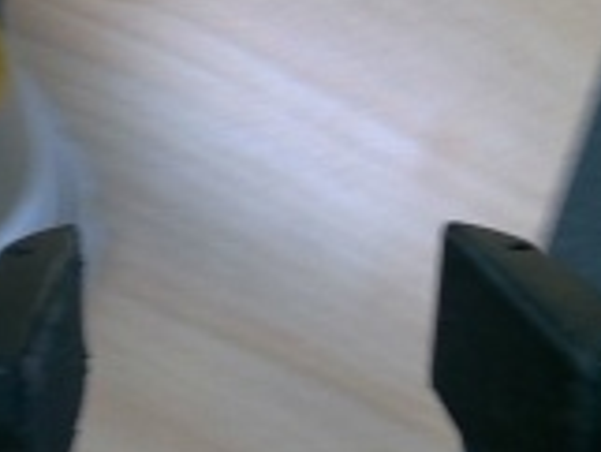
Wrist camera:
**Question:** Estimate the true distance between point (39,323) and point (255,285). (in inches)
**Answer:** From point (39,323) to point (255,285) it is 5.2 inches.

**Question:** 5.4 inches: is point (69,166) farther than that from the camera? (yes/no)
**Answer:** yes

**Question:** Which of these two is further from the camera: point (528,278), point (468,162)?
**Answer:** Of point (528,278) and point (468,162), the more remote from the camera is point (468,162).

